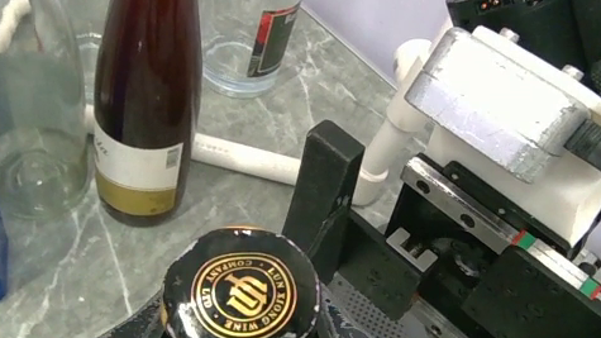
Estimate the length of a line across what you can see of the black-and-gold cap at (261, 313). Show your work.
Real span ≈ 3.0 cm
Edges: (162, 313), (318, 313)
Span in pixels = 318 - 162 = 156 px
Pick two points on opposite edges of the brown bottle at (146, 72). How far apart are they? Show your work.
Real span ≈ 6.7 cm
Edges: (96, 72), (200, 72)
Span in pixels = 200 - 96 = 104 px
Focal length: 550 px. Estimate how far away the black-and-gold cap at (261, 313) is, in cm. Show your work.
Distance from the camera = focal length · real span / span in pixels = 550 · 3.0 / 156 = 10.6 cm
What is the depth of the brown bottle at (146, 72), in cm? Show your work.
Distance from the camera = focal length · real span / span in pixels = 550 · 6.7 / 104 = 35.4 cm
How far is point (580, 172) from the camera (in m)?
0.16
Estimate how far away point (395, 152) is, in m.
0.47
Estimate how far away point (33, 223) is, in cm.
44.5
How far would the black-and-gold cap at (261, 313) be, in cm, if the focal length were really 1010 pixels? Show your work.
Distance from the camera = focal length · real span / span in pixels = 1010 · 3.0 / 156 = 19.4 cm
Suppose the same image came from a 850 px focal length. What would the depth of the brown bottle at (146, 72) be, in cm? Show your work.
Distance from the camera = focal length · real span / span in pixels = 850 · 6.7 / 104 = 54.8 cm
